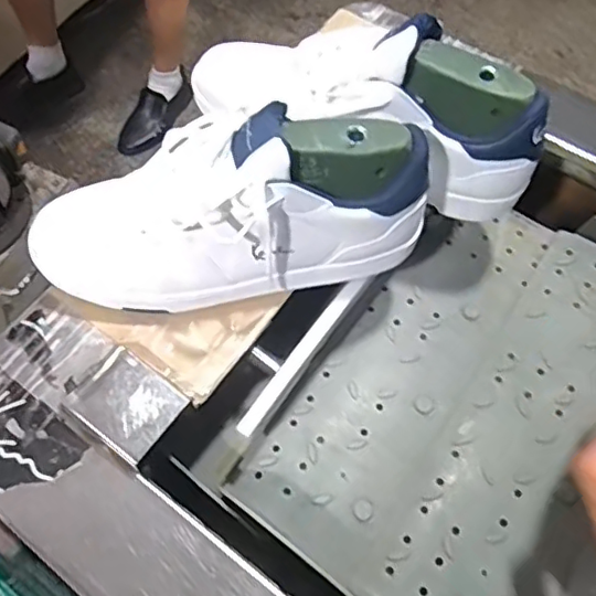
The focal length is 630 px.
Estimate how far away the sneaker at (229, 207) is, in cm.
46.6
